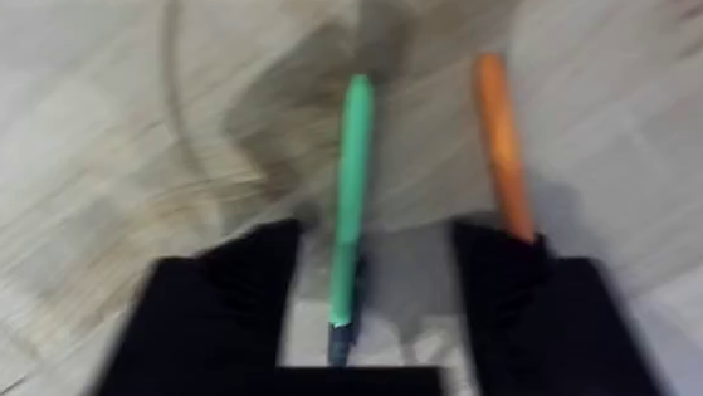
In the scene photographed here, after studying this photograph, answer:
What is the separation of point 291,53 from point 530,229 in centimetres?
12.1

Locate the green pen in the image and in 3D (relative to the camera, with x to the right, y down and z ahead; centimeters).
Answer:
(348, 186), at (-0.1, -0.5, 18.9)

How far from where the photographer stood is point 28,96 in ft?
0.64

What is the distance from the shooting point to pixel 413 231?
0.668ft

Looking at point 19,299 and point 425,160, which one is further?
point 19,299

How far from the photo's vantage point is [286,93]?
0.19m

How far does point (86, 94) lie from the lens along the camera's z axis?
0.630ft

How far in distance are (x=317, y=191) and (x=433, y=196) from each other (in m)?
0.05

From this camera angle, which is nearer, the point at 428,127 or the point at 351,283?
the point at 428,127

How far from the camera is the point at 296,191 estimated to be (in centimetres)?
20.0

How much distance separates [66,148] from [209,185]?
6.2 centimetres

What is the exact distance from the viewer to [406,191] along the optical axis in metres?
0.20

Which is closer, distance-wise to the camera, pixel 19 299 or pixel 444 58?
pixel 444 58

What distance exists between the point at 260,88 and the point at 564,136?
0.408 feet

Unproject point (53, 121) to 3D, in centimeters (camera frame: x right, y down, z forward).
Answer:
(-12.4, -3.2, 19.7)

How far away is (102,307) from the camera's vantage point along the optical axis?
0.23 meters

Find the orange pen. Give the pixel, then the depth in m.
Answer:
(499, 138), 0.178 m

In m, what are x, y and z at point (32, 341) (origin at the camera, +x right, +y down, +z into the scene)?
(-0.161, 0.073, 0.239)

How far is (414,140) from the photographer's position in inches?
7.44
